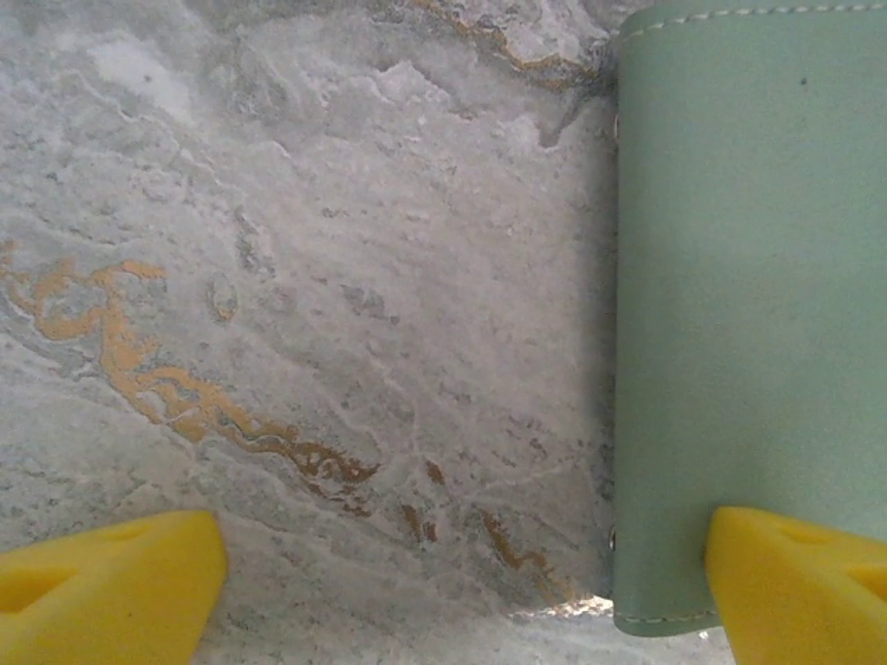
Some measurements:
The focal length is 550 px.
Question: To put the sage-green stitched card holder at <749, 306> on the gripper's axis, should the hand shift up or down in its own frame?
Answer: Up

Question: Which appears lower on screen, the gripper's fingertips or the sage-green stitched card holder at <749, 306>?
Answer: The gripper's fingertips

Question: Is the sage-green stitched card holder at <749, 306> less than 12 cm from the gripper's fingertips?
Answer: Yes

